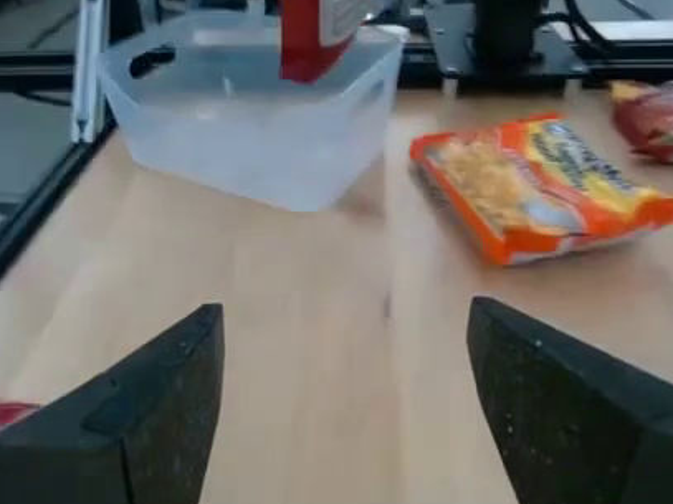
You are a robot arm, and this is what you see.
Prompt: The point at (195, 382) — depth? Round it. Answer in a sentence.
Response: Measured from the camera, the point at (195, 382) is 3 inches away.

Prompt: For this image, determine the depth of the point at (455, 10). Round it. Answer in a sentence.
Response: Seen from the camera, the point at (455, 10) lies at a depth of 23 inches.

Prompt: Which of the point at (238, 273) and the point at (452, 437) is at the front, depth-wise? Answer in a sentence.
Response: Measured from the camera, the closer of the point at (238, 273) and the point at (452, 437) is the point at (452, 437).

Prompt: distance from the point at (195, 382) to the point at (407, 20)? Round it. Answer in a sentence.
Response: A string stretched from the point at (195, 382) to the point at (407, 20) would measure 24 inches.

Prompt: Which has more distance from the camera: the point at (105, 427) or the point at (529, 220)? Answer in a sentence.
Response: Of the point at (529, 220) and the point at (105, 427), the more distant from the viewpoint is the point at (529, 220).

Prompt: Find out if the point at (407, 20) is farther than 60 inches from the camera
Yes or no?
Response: no

